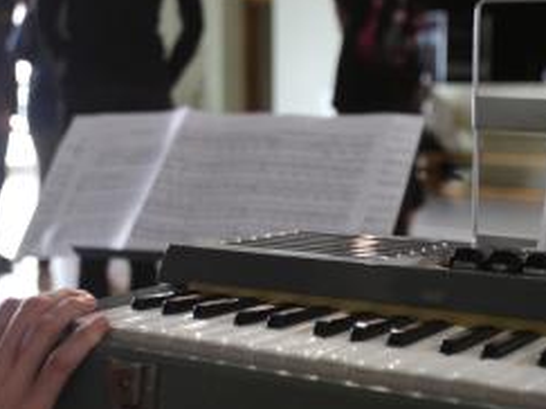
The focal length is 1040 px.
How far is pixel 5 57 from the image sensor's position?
11.0 ft

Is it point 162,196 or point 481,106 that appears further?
point 162,196

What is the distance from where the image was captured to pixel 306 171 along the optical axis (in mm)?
1428

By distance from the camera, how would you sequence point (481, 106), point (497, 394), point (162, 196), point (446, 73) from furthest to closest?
point (446, 73) > point (162, 196) > point (481, 106) > point (497, 394)

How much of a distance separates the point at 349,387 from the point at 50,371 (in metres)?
0.22

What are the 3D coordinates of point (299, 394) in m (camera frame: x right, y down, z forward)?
(0.02, 0.12, 0.64)

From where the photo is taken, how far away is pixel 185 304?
80cm

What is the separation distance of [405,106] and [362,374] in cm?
235

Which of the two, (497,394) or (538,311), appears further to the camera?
(538,311)

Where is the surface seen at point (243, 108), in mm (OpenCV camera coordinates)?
(-319, -1054, 11523)

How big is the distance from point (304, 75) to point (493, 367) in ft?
31.6

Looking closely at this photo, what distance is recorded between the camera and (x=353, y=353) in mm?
648

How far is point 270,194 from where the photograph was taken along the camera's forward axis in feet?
4.72

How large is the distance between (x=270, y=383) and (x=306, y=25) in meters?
9.66

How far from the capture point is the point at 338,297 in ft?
2.60

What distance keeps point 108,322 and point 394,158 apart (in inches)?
28.1

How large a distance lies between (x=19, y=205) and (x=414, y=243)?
673 cm

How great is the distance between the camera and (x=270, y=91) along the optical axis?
38.0 ft

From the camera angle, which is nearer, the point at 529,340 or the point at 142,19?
the point at 529,340

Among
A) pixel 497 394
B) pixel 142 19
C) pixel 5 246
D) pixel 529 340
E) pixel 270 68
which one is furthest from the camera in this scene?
pixel 270 68

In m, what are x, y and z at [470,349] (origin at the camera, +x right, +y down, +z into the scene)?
(0.13, 0.09, 0.66)

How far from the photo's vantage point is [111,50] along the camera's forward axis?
2581 mm

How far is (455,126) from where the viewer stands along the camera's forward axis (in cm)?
840
